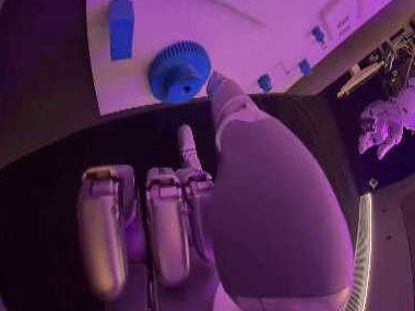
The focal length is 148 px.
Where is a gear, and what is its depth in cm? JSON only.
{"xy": [179, 72], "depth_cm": 11.3}
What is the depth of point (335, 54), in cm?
28.3
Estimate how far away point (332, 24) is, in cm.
15.0
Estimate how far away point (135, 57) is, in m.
0.091
